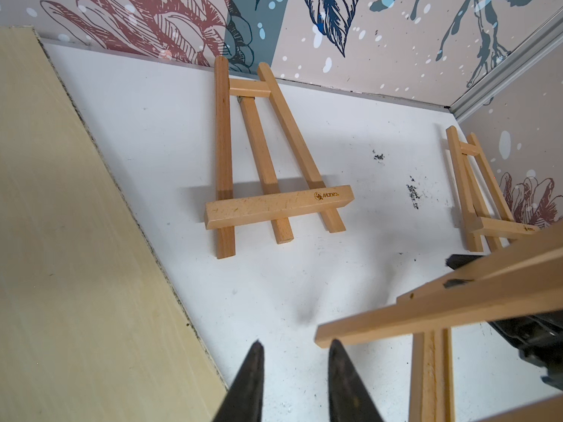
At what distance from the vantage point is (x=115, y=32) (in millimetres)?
363

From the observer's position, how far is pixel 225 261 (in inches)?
11.57

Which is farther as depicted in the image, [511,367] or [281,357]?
[511,367]

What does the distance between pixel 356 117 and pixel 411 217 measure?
20.9 centimetres

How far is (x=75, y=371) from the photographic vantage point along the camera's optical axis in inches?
7.93

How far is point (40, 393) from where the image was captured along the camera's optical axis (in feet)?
0.628

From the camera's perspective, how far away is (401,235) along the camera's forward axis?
0.409 meters

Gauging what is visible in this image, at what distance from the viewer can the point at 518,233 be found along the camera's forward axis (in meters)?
0.458

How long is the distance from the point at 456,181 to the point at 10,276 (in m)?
0.653

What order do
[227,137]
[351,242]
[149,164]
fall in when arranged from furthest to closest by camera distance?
[351,242] → [227,137] → [149,164]

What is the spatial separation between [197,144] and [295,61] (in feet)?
0.843

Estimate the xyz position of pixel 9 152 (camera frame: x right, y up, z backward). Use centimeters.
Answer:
(-24.5, 4.9, -24.2)

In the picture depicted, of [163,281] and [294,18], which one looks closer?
[163,281]

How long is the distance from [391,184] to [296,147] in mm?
202

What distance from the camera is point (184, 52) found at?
16.04 inches

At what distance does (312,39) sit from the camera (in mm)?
439

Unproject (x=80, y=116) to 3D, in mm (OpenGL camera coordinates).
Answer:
(-210, 94, -278)

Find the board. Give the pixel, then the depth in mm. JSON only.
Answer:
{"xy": [33, 222], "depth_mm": 228}
